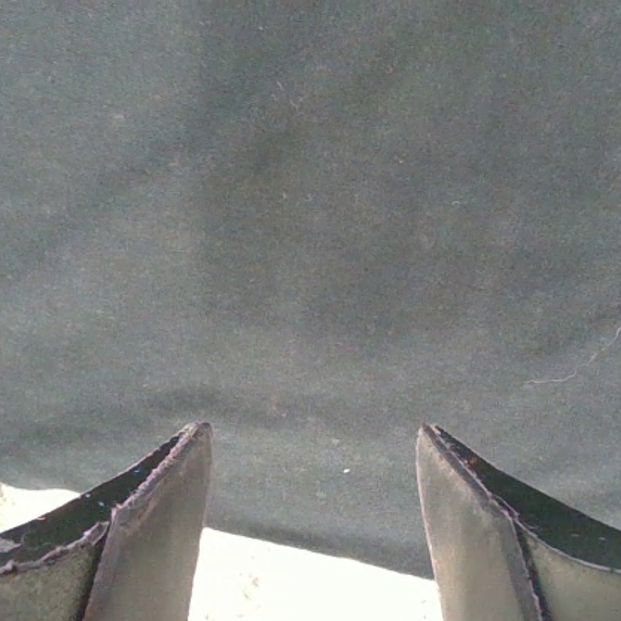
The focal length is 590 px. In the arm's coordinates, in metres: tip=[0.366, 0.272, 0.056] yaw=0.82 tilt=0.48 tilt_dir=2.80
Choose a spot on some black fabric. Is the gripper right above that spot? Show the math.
Black fabric: pixel (320, 230)
Spot straight below the gripper: (340, 369)
Error right in the picture ≈ -0.006 m
Error up in the picture ≈ 0.045 m
Picture right, in the arm's axes = (cos(yaw), sin(yaw)) = (cos(0.82), sin(0.82)) = (0.682, 0.731)
Picture up, in the arm's axes = (-sin(yaw), cos(yaw)) = (-0.731, 0.682)
Move = error right × picture right + error up × picture up = -0.006 × (0.682, 0.731) + 0.045 × (-0.731, 0.682) = (-0.037, 0.026) m
Goal = tip + move = (0.366, 0.272) + (-0.037, 0.026) = (0.329, 0.298) m
Distance to move = √((-0.037)² + 0.026²) = 0.045 m
Lined up (within 0.02 m)? 0.045 ≥ 0.02, so no
